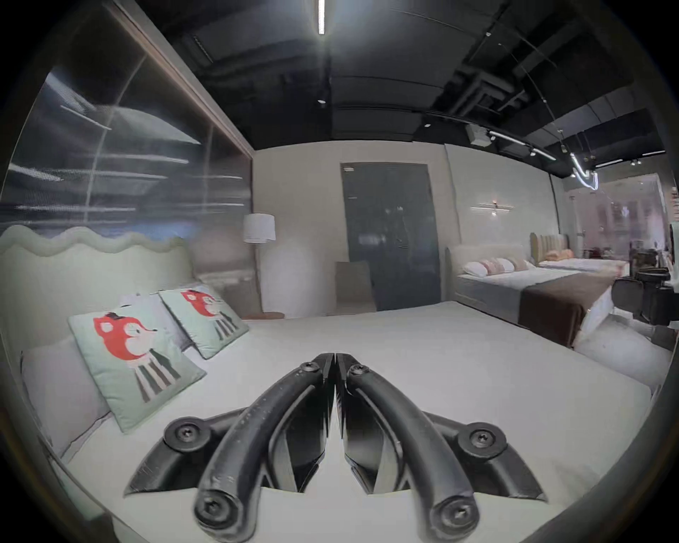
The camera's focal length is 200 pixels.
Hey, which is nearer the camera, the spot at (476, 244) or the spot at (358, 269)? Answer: spot at (358, 269)
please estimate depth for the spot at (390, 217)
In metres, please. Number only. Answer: 2.88
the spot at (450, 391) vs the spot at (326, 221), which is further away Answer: spot at (326, 221)
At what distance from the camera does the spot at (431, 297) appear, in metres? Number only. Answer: 3.00
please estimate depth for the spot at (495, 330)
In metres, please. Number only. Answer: 0.75
